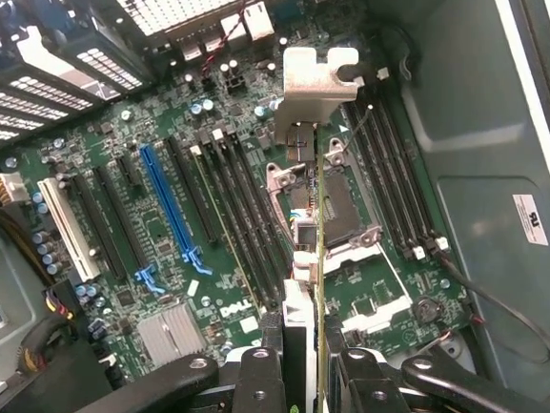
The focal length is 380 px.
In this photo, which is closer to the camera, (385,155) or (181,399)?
(181,399)

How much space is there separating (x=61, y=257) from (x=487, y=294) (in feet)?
1.075

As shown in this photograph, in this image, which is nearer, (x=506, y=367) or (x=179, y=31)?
(x=179, y=31)

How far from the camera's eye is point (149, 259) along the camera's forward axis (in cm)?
31.2

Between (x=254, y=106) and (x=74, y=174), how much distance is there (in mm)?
155

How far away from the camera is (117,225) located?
11.98 inches

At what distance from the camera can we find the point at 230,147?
30.1cm

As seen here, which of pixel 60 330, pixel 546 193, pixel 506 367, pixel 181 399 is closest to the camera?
pixel 181 399

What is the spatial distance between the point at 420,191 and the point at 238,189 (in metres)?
0.150

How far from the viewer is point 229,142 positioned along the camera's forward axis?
0.299 meters

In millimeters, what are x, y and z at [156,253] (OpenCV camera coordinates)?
(-98, 39, 311)

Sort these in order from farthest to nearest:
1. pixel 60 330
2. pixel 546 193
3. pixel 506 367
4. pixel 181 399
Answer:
1. pixel 506 367
2. pixel 60 330
3. pixel 546 193
4. pixel 181 399

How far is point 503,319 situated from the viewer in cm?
27.6

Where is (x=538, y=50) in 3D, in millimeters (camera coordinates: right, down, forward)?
(113, -67, 159)

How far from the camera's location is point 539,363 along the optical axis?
247mm

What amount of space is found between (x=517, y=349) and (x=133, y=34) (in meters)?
0.353

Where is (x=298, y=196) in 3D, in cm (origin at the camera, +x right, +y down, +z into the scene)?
(2.0, -0.8, 30.8)

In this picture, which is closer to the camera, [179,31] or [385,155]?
[179,31]

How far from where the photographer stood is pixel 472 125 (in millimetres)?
231

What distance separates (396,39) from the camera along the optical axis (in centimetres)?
28.3

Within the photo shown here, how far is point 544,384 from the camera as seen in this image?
25.1 cm

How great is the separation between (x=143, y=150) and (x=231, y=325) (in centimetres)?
16.1

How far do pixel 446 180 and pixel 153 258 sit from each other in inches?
9.55
